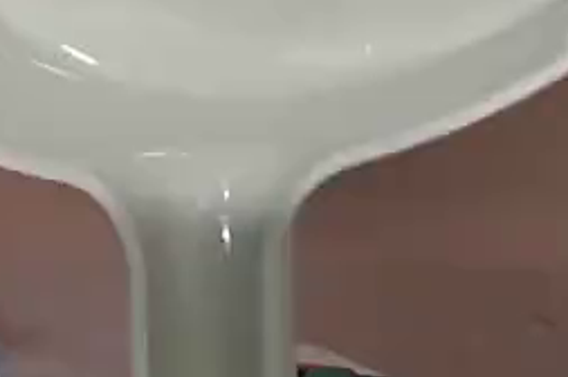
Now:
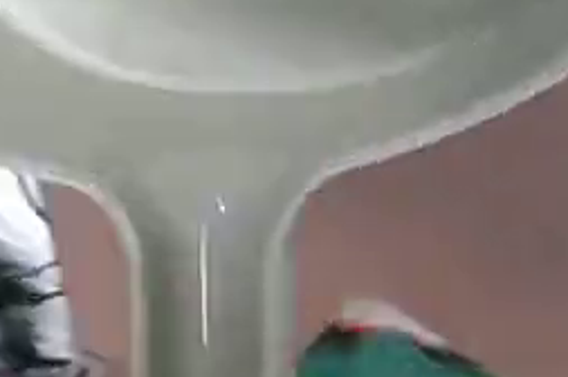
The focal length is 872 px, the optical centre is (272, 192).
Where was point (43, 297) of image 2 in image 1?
out of view
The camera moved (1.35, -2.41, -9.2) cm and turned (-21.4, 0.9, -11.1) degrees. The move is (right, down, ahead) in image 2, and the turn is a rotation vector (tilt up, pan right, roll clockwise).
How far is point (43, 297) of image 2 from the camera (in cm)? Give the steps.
In image 1: out of view, so can't triangulate
Estimated depth ≈ 93.9 cm
